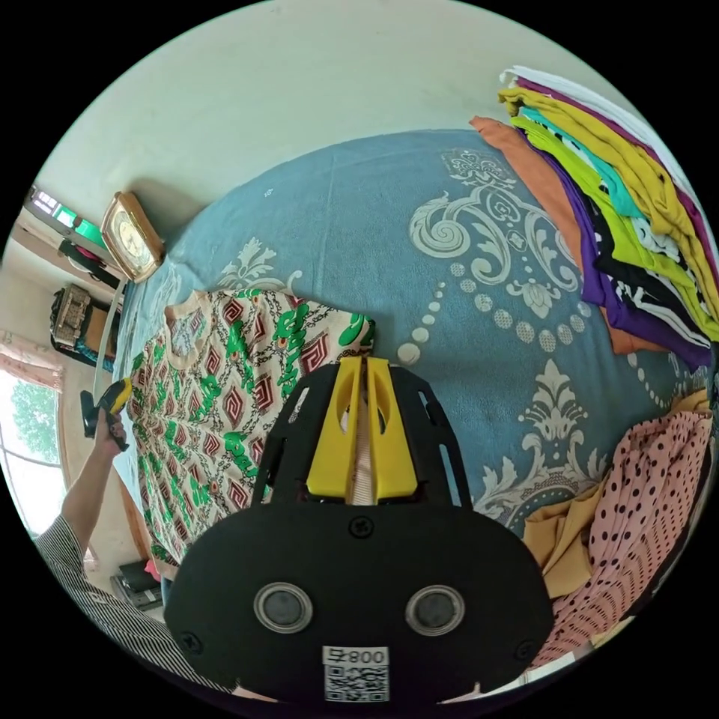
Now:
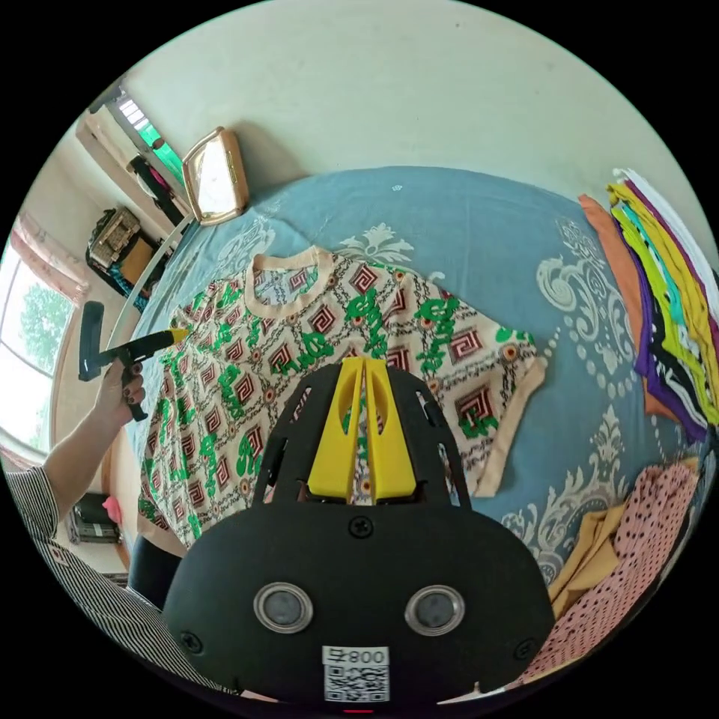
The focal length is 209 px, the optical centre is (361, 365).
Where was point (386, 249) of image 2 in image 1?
[254, 265]
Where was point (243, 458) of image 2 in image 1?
[195, 491]
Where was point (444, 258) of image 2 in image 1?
[302, 253]
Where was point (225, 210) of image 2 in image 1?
[148, 264]
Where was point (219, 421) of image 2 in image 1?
[176, 464]
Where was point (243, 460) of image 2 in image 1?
[195, 493]
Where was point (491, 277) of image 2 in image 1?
[351, 256]
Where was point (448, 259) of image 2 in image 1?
[306, 252]
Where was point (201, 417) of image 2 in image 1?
[165, 464]
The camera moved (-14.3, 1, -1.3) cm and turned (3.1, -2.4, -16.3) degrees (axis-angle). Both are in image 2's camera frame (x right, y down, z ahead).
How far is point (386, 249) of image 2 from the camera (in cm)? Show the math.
Same point in image 1: (254, 265)
Lens distortion: too large to triangulate
Depth ~ 29.4 cm
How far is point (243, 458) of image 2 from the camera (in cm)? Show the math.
Same point in image 1: (195, 491)
Lens distortion: too large to triangulate
Depth ~ 24.4 cm
